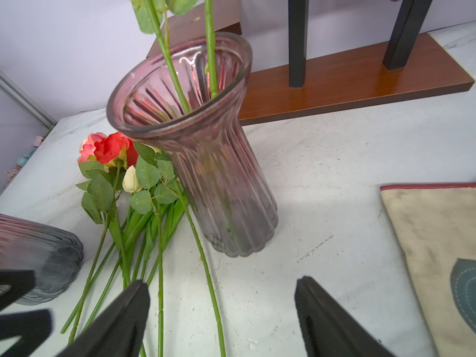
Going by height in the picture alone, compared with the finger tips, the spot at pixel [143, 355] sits lower.
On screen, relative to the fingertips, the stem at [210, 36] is higher.
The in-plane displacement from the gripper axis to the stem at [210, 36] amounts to 0.008 m left and 0.106 m up.
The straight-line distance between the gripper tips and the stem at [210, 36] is 0.146 m.
